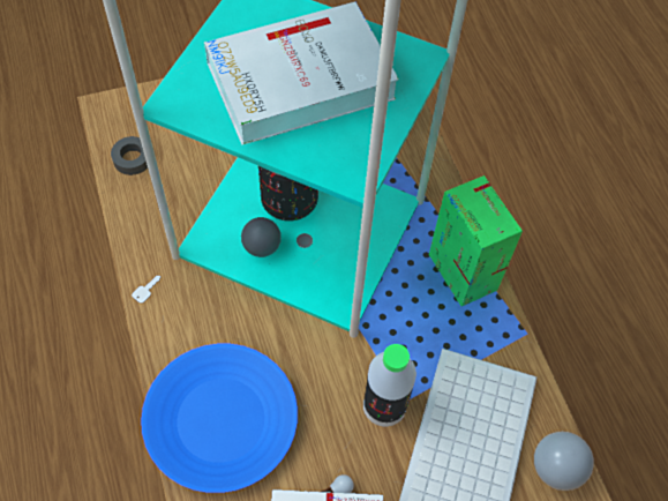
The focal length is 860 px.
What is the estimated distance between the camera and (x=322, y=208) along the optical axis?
1279 mm

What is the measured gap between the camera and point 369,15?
9.084ft

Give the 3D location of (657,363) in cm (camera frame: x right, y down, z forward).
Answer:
(82.0, 28.6, 219.6)

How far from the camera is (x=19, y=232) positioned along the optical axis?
2332mm

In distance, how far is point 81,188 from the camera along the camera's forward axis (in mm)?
2408

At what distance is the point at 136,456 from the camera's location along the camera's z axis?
2036mm

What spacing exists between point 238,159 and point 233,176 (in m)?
0.030

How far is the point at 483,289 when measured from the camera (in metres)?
1.196

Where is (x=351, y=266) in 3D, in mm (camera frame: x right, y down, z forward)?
(25, 22, 1231)

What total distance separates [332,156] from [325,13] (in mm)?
180

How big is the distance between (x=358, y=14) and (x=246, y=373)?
481 mm

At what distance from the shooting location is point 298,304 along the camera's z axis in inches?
47.19

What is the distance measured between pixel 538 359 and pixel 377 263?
0.258m

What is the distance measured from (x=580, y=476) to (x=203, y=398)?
48.3cm

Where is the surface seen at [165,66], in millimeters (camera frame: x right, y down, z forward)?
(-513, -560, 2639)

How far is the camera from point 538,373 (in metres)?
1.168

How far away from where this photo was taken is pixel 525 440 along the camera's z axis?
1121 mm
